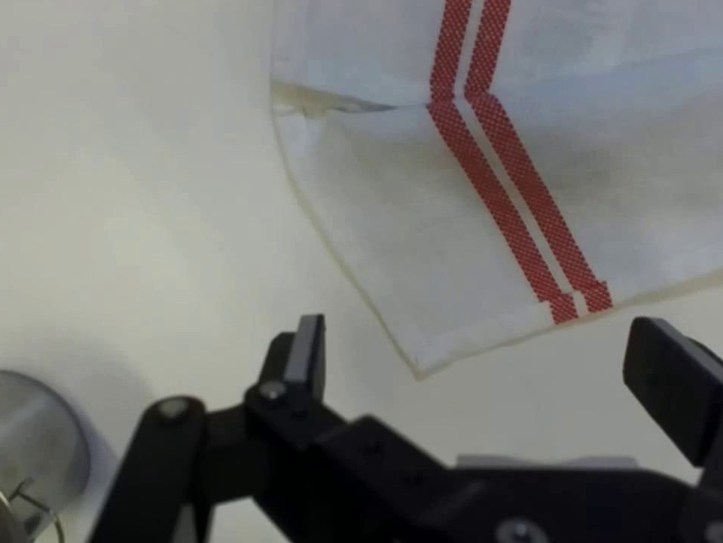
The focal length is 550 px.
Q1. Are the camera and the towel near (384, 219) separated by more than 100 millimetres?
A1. yes

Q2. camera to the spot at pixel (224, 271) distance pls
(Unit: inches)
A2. 10.4 inches

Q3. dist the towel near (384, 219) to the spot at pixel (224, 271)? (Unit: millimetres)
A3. 81 millimetres

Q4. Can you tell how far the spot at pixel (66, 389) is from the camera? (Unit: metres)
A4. 0.299 metres

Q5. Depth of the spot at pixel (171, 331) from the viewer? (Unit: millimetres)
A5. 278 millimetres

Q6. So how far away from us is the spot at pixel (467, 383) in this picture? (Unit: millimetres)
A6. 259 millimetres

